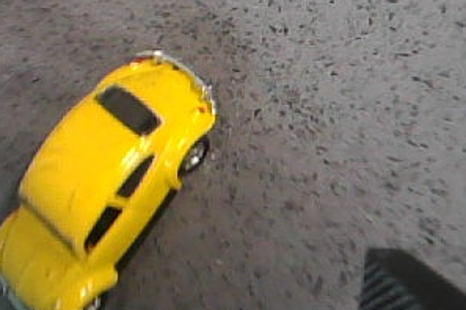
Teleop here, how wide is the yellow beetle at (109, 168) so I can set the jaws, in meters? 0.048 m
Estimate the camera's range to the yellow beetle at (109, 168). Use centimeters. 25.2 cm
